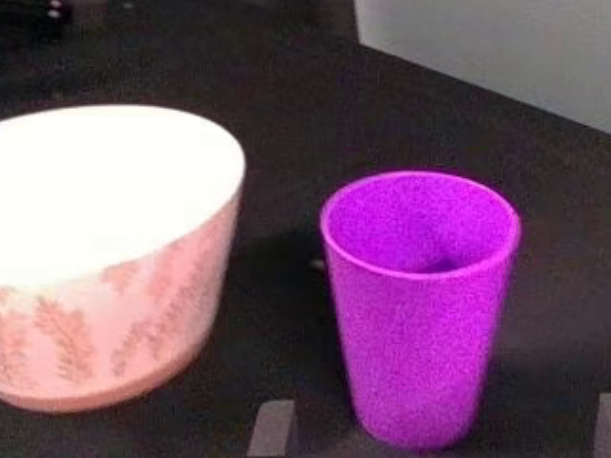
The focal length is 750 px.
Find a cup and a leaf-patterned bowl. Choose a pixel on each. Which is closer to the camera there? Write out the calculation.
Cup: at (420, 242), depth ≈ 28.1 cm
Leaf-patterned bowl: at (57, 240), depth ≈ 33.4 cm
Comparison: 28.1 < 33.4
Closer to the camera: cup
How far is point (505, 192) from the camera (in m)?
0.43
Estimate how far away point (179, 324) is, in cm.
26.9
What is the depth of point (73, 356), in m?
0.25
